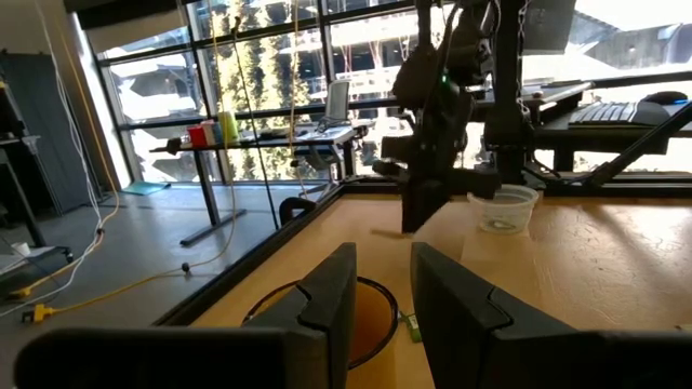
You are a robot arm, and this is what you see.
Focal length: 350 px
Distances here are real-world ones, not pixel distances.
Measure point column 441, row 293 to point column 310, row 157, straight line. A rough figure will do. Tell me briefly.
Around 252 centimeters, point to point.
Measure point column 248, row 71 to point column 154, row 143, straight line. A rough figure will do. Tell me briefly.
Around 175 centimeters, point to point.
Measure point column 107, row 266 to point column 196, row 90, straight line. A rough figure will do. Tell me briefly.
Around 221 centimeters, point to point.
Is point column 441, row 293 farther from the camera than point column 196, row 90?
No
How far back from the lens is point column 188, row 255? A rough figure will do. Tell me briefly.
That's 268 centimeters.
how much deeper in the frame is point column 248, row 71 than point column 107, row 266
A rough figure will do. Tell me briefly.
Estimated 95 centimeters.
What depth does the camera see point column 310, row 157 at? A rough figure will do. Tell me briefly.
About 256 centimeters from the camera.
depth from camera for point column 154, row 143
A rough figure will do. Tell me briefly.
442 centimeters, roughly.
